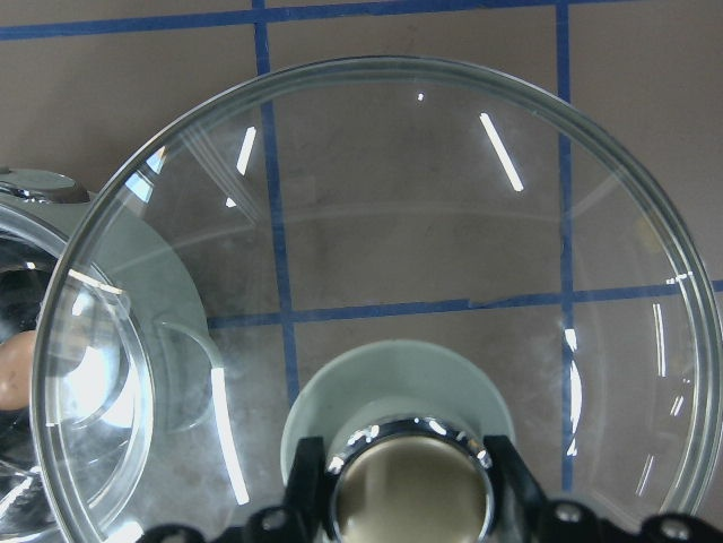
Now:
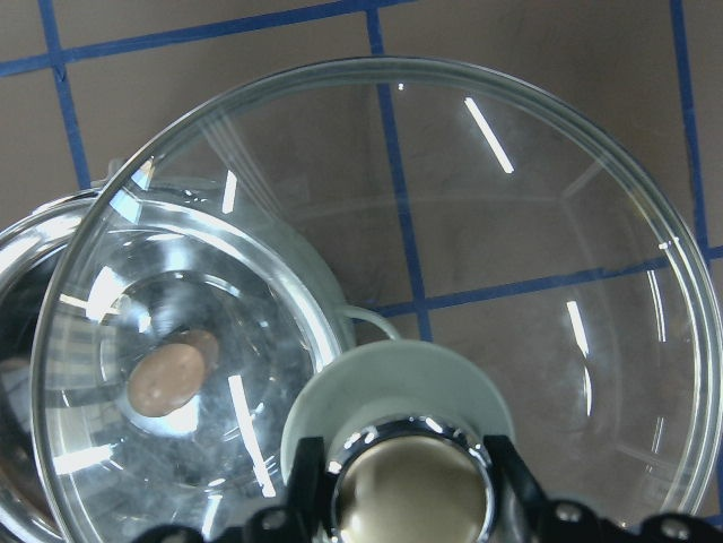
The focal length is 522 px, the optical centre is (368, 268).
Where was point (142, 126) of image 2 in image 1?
[26, 113]
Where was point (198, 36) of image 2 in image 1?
[87, 32]
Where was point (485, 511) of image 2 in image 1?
moved
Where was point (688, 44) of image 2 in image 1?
[570, 92]
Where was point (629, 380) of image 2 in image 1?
hidden
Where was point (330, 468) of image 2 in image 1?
moved
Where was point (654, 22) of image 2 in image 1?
[539, 66]
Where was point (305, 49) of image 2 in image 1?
[192, 55]
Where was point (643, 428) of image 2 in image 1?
hidden
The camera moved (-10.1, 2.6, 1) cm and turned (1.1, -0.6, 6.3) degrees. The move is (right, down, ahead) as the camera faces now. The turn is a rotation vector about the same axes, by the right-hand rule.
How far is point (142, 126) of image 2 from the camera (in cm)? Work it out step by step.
Match in image 1: (26, 113)
Lens distortion: small
With the camera's turn undone = (26, 113) rotated by (-1.1, 0.6, -6.3) degrees = (21, 162)
Parallax in x = 21 - 142 = -121 px
Pixels from centre = 21 - 368 = -347 px
Depth = (focal length * move right - pixels from centre * move ahead) / parallax = (522 * (-10.1) - (-347) * 1) / (-121) = (-5272.2 - (-347)) / (-121) = -4925.2 / (-121) = 40.7 cm
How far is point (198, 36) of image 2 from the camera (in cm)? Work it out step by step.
Match in image 1: (87, 32)
Lens distortion: small
With the camera's turn undone = (87, 32) rotated by (-1.1, 0.6, -6.3) degrees = (73, 77)
Parallax in x = 73 - 198 = -125 px
Pixels from centre = 73 - 368 = -295 px
Depth = (focal length * move right - pixels from centre * move ahead) / parallax = (522 * (-10.1) - (-295) * 1) / (-125) = (-5272.2 - (-295)) / (-125) = -4977.2 / (-125) = 39.8 cm
